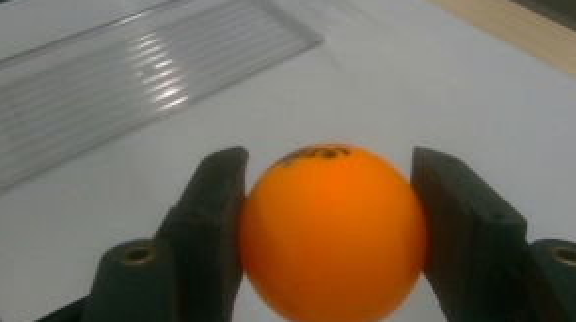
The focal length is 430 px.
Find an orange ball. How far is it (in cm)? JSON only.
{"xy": [333, 222], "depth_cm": 7.2}
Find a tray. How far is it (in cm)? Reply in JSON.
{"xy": [42, 52], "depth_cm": 20.0}
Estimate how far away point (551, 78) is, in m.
0.31
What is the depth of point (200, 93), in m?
0.29
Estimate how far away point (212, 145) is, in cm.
26.0
